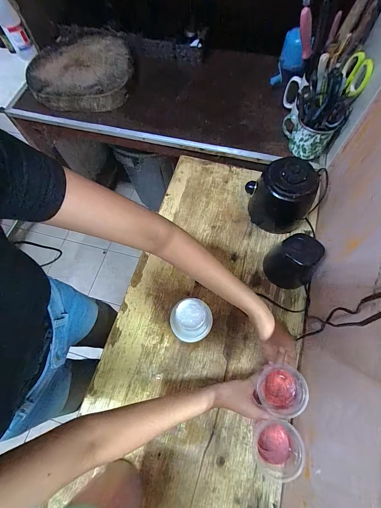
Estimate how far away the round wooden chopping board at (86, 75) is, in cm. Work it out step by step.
Edges: (26, 70), (134, 70)
Physical span ~ 36.5 cm
Span in pixels = 134 - 26 = 108 px
Focal length ~ 250 px
Depth = focal length * physical span / span in pixels = 250 * 36.5 / 108 = 84.5 cm
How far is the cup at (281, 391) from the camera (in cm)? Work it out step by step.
Edges: (282, 364), (282, 419)
Physical span ~ 10.7 cm
Span in pixels = 419 - 364 = 55 px
Depth = focal length * physical span / span in pixels = 250 * 10.7 / 55 = 48.6 cm
